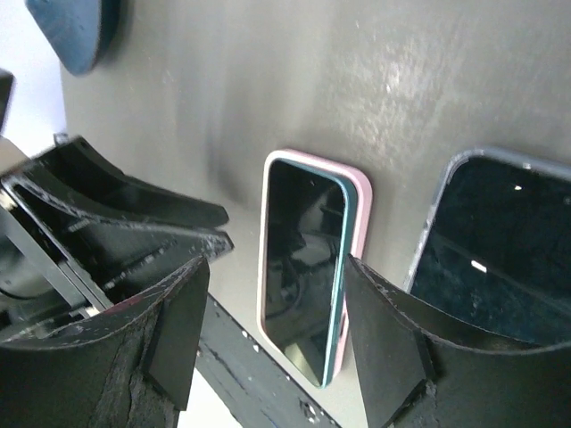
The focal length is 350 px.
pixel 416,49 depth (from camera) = 6.1 inches.
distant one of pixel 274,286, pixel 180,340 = Pixel 274,286.
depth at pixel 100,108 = 16.5 inches.
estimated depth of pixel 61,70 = 18.8 inches.
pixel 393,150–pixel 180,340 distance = 5.2 inches.
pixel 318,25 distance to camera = 7.4 inches.
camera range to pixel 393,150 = 6.9 inches.
